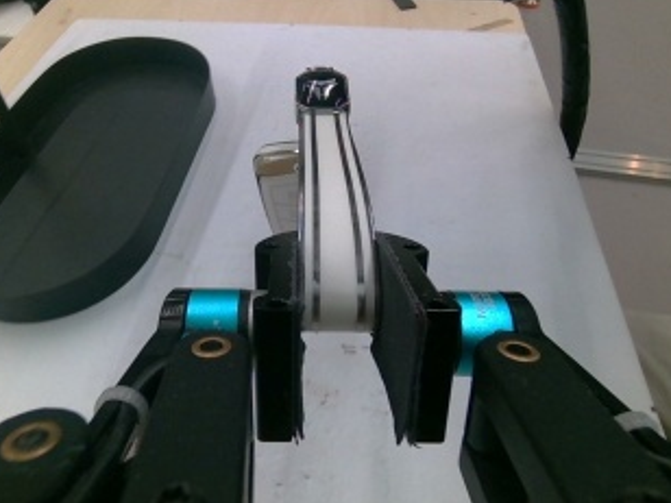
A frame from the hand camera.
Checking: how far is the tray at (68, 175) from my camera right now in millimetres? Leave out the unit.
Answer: 358
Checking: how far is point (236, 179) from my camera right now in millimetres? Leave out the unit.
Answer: 361
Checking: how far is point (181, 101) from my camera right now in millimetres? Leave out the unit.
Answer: 419
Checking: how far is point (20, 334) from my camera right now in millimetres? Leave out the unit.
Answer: 274
